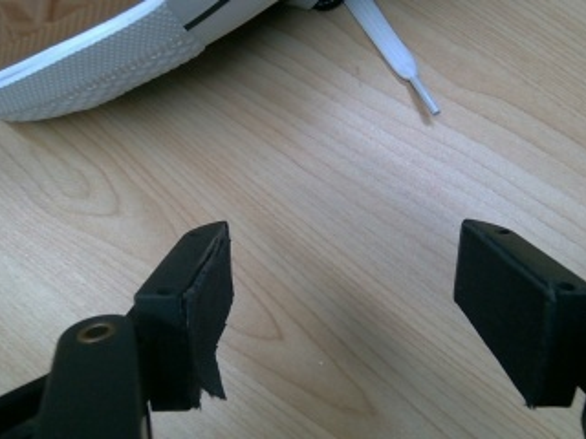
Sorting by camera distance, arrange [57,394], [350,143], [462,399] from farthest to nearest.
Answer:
[350,143], [462,399], [57,394]

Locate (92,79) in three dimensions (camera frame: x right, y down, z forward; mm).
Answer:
(-59, -42, 121)

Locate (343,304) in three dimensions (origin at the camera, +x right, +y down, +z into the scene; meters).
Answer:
(0.018, 0.030, 0.141)

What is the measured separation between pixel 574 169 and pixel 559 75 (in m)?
0.041

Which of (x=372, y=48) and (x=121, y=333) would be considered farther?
(x=372, y=48)

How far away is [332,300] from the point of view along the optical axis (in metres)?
0.141

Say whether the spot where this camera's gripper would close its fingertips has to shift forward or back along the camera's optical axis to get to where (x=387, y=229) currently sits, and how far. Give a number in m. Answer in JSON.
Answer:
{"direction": "forward", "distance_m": 0.035}

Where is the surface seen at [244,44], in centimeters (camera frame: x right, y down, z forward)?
(-2.0, -7.3, 16.6)

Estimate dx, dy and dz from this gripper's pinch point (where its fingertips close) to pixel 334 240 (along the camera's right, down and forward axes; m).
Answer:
(0.001, 0.001, 0.034)

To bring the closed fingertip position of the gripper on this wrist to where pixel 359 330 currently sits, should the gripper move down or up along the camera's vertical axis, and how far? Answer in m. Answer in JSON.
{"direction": "down", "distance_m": 0.032}

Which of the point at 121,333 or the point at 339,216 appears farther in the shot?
the point at 339,216

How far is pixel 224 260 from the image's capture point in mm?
92

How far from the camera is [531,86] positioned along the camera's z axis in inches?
6.24

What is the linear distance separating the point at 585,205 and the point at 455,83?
0.228ft

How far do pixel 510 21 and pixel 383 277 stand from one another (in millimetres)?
125

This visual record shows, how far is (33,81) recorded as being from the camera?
0.382 ft

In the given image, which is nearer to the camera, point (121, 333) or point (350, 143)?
point (121, 333)

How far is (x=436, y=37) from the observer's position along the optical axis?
16.5cm

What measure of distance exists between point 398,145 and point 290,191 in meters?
0.046

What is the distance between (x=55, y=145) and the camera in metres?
0.158

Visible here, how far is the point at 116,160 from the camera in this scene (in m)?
0.156

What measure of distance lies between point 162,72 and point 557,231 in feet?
0.496

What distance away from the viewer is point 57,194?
0.153m

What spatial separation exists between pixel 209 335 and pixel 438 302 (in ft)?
0.303

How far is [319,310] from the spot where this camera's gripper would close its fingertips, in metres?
0.039

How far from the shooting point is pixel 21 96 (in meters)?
0.122

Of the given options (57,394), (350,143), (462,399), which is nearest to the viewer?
(57,394)
